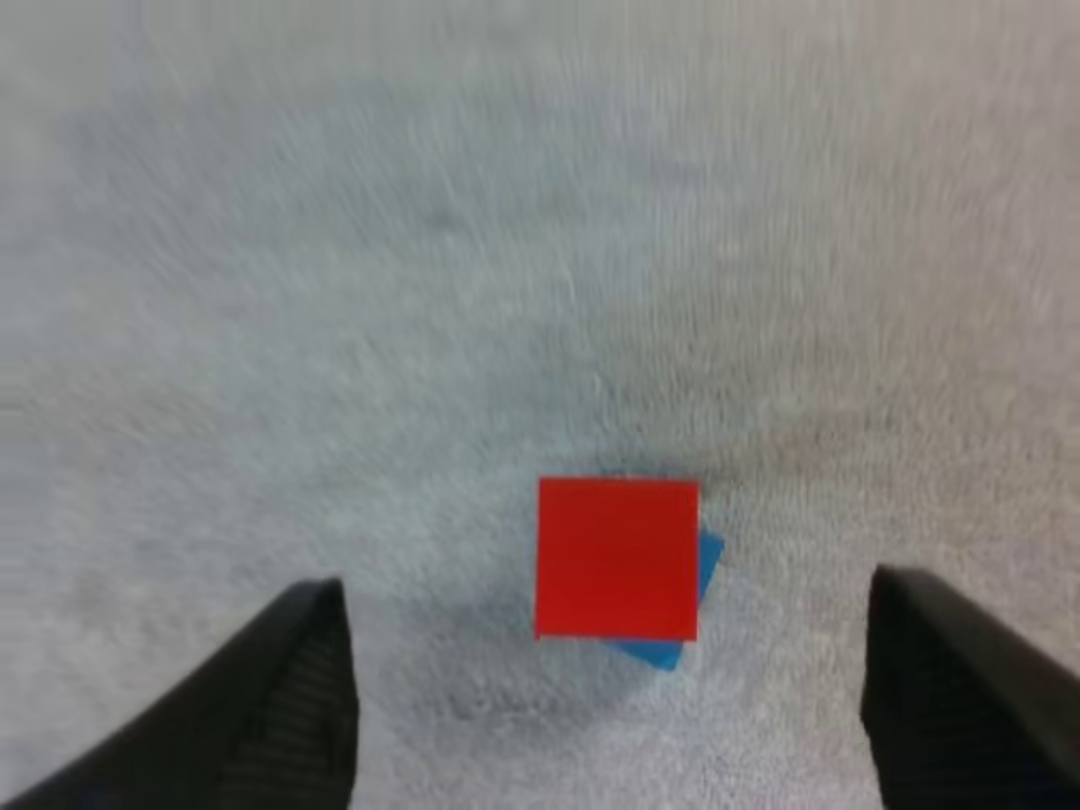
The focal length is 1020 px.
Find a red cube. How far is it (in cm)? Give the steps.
Position in the image: (618, 557)
Opposite edges: (536, 556), (697, 561)
Size in pixels = sqrt((697 - 536)**2 + (561 - 556)**2) = 161 px
Real size ~ 3.9 cm
Depth = focal length * real size / size in pixels = 1020 * 3.9 / 161 = 24.7 cm
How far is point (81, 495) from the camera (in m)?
0.338
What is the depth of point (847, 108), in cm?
33.1
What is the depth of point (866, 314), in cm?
32.5
